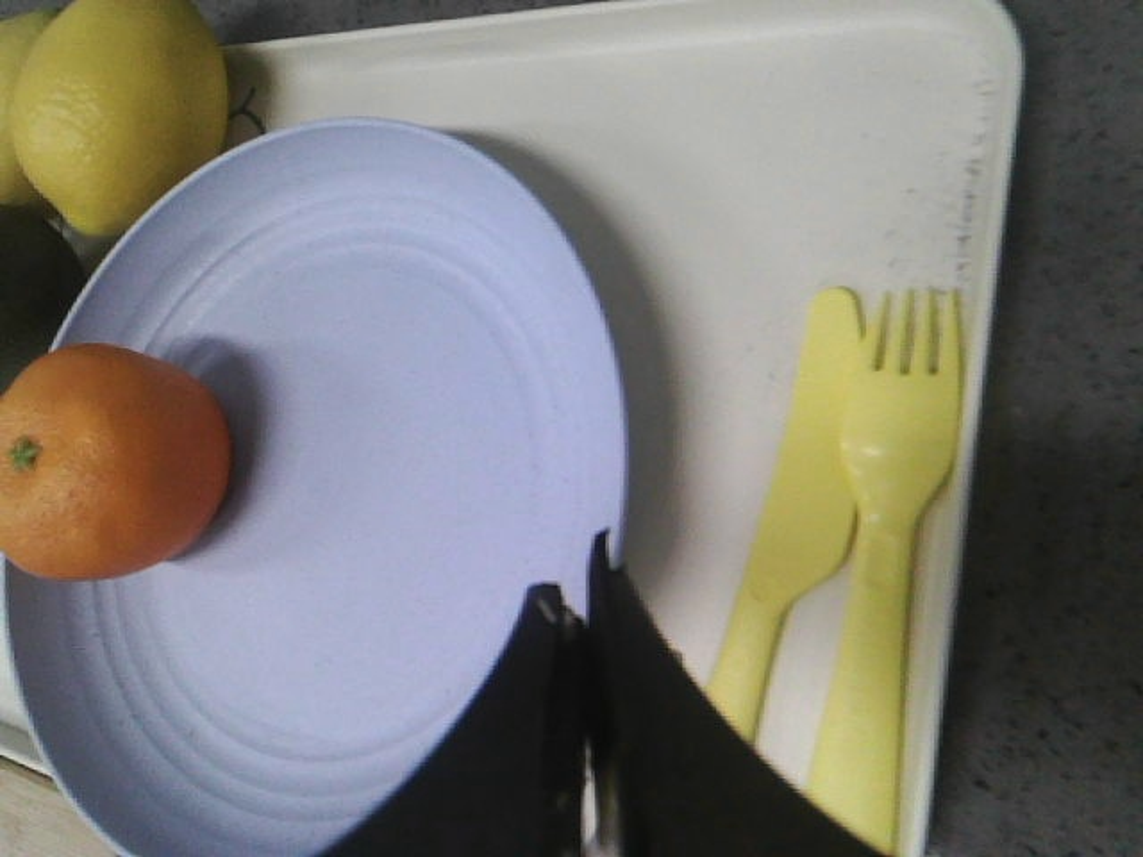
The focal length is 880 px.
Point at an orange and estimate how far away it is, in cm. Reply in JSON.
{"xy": [113, 436], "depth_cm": 24.7}
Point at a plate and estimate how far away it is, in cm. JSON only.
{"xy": [383, 307], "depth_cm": 28.3}
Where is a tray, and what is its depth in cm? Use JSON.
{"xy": [736, 156], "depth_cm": 24.3}
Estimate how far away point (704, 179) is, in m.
0.246
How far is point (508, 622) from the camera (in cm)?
24.5
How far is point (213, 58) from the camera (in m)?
0.302
